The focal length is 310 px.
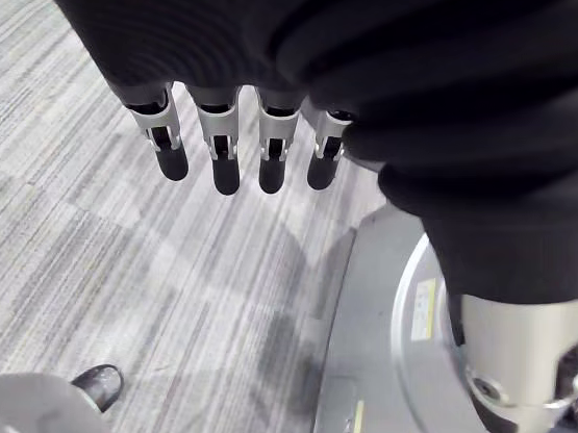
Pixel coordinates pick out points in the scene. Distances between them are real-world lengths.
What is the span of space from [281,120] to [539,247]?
95mm

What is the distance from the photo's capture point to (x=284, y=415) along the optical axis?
533mm

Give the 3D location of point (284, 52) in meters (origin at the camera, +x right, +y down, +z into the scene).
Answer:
(-0.001, -0.032, 0.064)

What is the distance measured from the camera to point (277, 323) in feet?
1.939

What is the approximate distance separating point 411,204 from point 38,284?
59.3 centimetres

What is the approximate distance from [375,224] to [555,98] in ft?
2.192

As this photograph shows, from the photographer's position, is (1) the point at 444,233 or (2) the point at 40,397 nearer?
(1) the point at 444,233

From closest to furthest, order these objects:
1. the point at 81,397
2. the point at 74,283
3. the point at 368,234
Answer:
the point at 81,397 < the point at 74,283 < the point at 368,234

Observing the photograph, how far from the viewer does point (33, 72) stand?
607mm

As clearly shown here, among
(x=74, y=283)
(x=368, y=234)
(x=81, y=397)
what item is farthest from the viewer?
(x=368, y=234)

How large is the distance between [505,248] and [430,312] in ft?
1.374

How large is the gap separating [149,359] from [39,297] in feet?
0.632

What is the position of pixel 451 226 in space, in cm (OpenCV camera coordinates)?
(3.5, 0.2, 6.9)

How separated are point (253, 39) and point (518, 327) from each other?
3.99 inches

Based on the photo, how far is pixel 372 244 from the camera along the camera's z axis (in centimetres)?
66.1

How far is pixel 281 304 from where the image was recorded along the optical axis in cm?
60.8

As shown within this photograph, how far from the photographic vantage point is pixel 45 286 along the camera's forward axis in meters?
0.482

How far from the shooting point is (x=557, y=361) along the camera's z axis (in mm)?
91

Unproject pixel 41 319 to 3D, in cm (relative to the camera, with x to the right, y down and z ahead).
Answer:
(-37.4, 15.5, 46.5)

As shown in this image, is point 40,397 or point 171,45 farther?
point 40,397

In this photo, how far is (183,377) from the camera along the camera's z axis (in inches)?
19.74

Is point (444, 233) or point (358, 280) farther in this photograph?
point (358, 280)

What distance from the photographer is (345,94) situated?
0.210 ft
